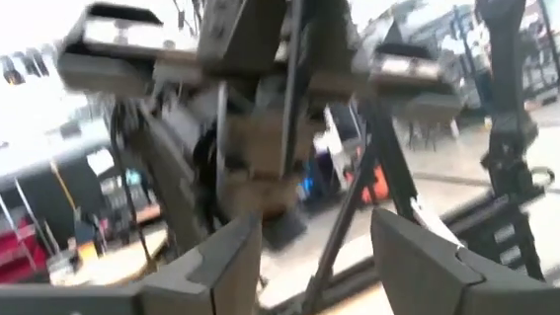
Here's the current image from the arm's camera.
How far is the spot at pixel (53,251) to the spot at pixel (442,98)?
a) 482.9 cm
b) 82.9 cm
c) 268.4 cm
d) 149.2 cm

a

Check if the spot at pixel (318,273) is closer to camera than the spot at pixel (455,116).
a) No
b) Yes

a

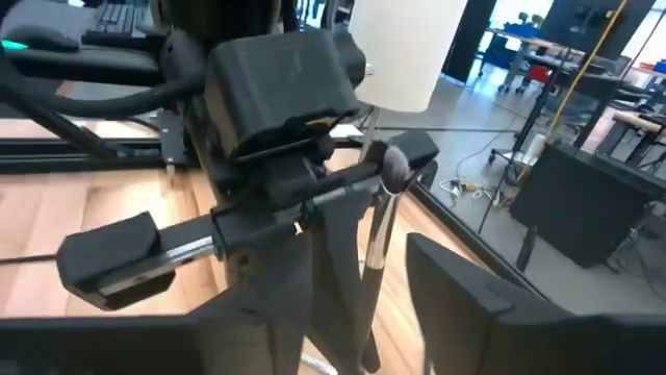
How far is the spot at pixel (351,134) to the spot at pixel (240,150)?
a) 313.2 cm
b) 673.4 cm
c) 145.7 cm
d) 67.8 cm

d

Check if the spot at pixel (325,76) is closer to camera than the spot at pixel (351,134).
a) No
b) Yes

b

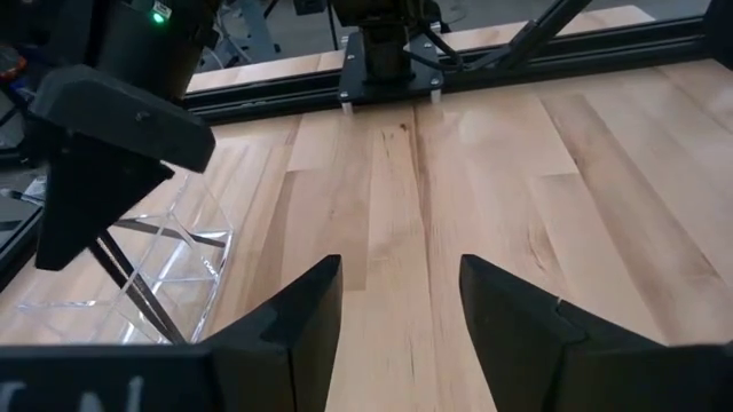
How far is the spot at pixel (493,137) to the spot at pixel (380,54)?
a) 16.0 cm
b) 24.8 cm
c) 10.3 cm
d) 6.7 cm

a

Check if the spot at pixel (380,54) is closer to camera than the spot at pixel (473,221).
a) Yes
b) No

b

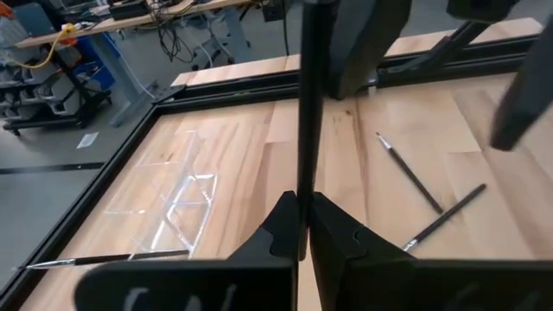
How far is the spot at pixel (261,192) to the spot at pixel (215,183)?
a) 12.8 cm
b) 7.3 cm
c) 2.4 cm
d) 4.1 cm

b

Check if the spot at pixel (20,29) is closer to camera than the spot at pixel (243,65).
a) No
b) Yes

a

